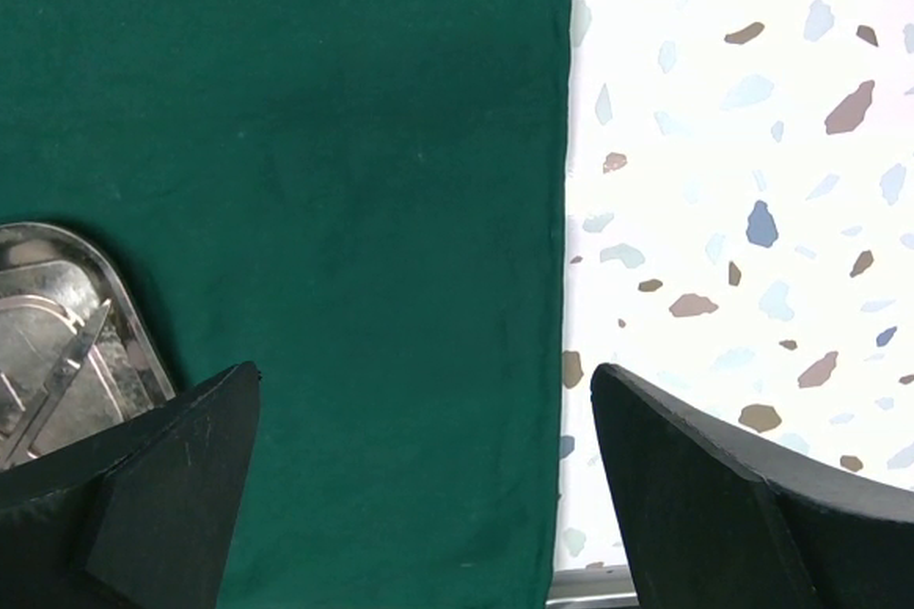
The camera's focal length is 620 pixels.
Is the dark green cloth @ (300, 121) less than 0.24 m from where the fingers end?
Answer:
yes
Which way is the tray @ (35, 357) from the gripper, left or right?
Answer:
Going by the photo, left.
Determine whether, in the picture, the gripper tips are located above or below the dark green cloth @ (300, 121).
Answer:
In the picture, the gripper tips are below the dark green cloth @ (300, 121).
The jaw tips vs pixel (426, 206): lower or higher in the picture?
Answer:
In the picture, the jaw tips appear lower than pixel (426, 206).
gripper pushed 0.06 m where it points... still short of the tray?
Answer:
yes
